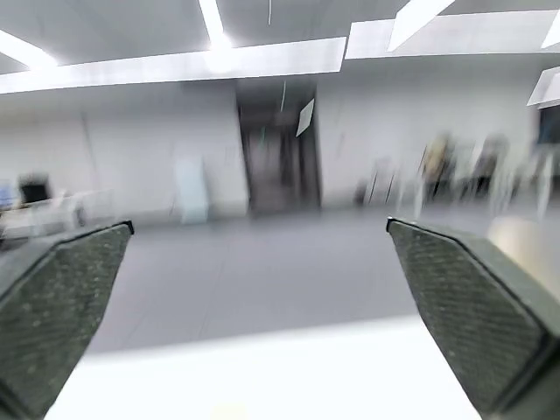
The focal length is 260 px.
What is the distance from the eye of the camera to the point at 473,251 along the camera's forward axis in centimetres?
6.0

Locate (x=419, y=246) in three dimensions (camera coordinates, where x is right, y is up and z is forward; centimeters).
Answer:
(4.3, -0.8, 7.8)

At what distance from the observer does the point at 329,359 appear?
370 mm

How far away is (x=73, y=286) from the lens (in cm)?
6.6

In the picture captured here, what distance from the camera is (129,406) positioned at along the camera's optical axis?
336 millimetres

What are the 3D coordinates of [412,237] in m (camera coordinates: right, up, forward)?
(0.043, -0.006, 0.082)

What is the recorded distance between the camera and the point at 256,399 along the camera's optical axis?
0.324 metres

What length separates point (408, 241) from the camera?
8.4 centimetres

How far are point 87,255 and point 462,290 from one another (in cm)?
9.5

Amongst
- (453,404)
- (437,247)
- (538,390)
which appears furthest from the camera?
(453,404)

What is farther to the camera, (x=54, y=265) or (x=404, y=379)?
(x=404, y=379)

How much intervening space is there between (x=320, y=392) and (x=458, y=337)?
32.0 centimetres

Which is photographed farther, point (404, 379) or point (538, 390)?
point (404, 379)

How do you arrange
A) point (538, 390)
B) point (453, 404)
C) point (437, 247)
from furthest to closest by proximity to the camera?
point (453, 404), point (437, 247), point (538, 390)

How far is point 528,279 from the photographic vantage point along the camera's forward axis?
53 millimetres

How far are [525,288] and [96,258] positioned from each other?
0.336 ft

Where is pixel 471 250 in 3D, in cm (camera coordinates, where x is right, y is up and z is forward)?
(4.5, -0.7, 6.0)

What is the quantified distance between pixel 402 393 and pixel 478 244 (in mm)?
329

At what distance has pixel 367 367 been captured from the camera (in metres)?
0.347

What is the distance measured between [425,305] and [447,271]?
0.015 m

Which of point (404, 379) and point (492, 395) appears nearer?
point (492, 395)

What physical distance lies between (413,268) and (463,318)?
0.022 metres

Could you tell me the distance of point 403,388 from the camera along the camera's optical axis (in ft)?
1.024
